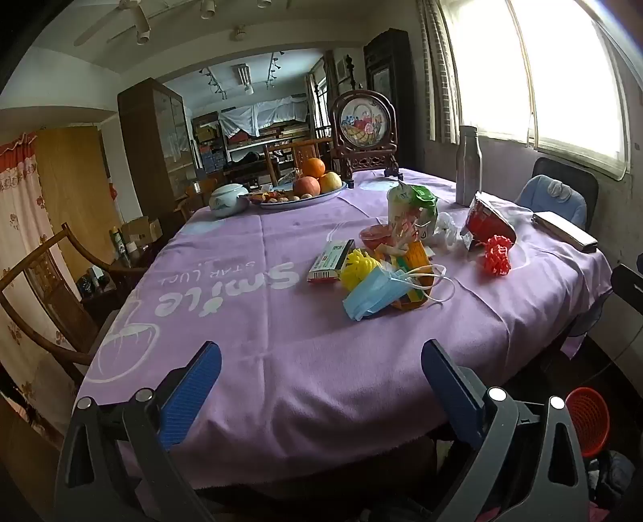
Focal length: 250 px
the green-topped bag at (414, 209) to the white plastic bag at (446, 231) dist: 87 mm
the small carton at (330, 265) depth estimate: 328 mm
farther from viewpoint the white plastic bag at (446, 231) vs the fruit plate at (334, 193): the fruit plate
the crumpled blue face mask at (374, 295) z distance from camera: 249 mm
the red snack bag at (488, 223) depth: 325 mm
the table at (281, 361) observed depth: 220 mm
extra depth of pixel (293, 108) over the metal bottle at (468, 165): 3387 mm
